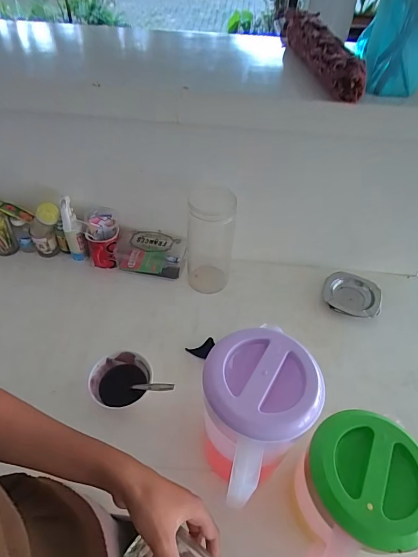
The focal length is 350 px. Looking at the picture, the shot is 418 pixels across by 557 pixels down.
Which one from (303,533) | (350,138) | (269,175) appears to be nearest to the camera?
(303,533)

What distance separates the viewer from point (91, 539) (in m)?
0.360

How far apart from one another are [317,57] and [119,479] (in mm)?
660

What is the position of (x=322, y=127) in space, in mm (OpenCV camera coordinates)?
(194, -259, 602)

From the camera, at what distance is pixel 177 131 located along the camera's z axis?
62.2 centimetres

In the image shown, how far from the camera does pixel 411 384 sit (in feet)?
2.059

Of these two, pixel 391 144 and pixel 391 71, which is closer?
pixel 391 71

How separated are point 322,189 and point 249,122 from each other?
23.6cm

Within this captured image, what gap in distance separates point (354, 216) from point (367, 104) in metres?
0.256

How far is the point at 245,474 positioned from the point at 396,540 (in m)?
0.163

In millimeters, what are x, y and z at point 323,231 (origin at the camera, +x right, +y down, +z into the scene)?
(267, -110, 817)

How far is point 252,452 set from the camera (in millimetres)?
353

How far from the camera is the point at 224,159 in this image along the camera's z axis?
2.233 feet

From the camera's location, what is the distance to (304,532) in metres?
0.460

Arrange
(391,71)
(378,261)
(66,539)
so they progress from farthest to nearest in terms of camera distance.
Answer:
1. (378,261)
2. (391,71)
3. (66,539)

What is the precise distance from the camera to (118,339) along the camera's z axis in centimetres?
67.7

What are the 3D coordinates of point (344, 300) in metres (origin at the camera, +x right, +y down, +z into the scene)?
(0.288, 0.046, 0.746)

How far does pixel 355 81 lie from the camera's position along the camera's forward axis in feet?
1.618

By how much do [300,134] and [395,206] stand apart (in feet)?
0.902

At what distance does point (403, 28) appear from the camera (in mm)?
520

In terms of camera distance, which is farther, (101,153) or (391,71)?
(101,153)

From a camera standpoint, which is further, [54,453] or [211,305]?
[211,305]

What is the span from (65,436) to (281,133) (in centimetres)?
55.8
